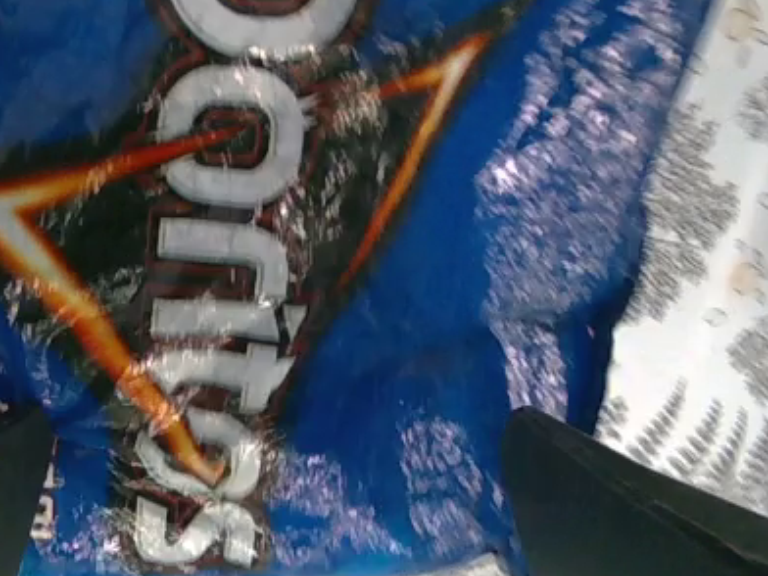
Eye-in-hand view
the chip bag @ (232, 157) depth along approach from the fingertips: 1.0 in
